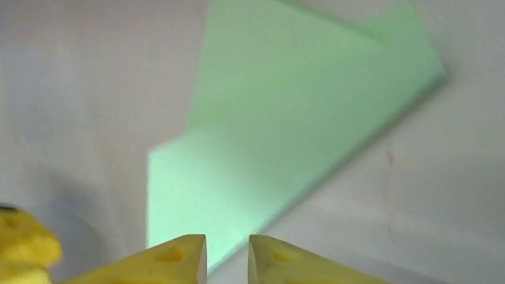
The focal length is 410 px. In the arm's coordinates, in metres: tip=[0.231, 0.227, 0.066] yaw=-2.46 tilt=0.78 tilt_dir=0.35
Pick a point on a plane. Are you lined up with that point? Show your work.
Plane: at (297, 119)
Going straight down, the gripper lands at: (345, 182)
Gap right in the image ≈ -0.020 m
Gap up in the image ≈ 0.017 m
Image right, in the arm's axes = (cos(yaw), sin(yaw)) = (cos(-2.46), sin(-2.46)) = (-0.777, -0.630)
Image up, in the arm's axes = (-sin(yaw), cos(yaw)) = (0.630, -0.777)
Move = gap right × image right + gap up × image up = -0.020 × (-0.777, -0.630) + 0.017 × (0.630, -0.777) = (0.026, -0.001) m
New position = tip + move = (0.231, 0.227) + (0.026, -0.001) = (0.257, 0.226) m
Length of the move = √(0.026² + (-0.001)²) = 0.026 m
Lined up (within 0.02 m)? 0.026 ≥ 0.02, so no
